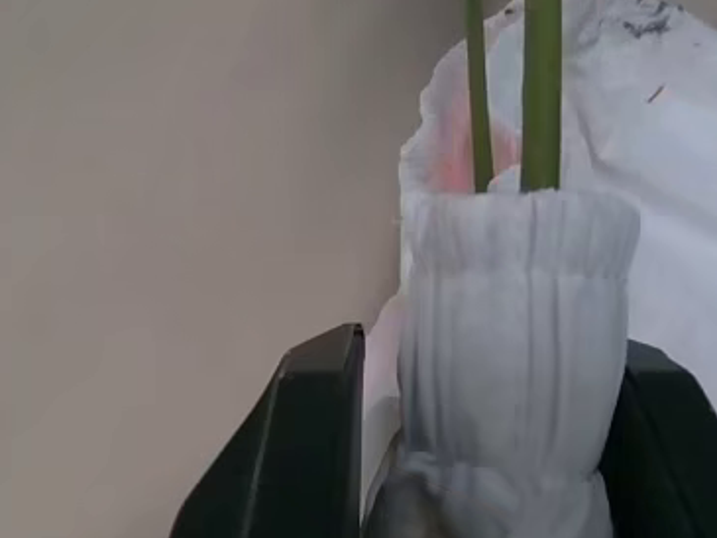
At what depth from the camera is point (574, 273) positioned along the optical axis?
70mm

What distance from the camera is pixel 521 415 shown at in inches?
2.70

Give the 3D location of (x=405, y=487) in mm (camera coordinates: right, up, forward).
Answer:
(5, -22, 75)

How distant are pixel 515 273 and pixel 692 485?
0.02 metres

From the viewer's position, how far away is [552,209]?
0.227 feet

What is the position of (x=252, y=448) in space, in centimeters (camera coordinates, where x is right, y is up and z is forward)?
(-0.9, -1.5, 6.5)

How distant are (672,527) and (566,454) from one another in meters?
0.01

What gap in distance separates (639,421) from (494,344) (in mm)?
14

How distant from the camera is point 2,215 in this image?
0.988ft

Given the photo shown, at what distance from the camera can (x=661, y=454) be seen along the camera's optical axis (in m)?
0.06

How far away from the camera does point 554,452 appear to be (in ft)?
0.22

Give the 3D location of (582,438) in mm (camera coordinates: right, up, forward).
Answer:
(20, -15, 68)

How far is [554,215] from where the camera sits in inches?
2.72

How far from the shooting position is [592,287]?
70 millimetres

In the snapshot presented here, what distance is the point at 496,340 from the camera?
0.227 feet

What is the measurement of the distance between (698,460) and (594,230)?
2.2 cm
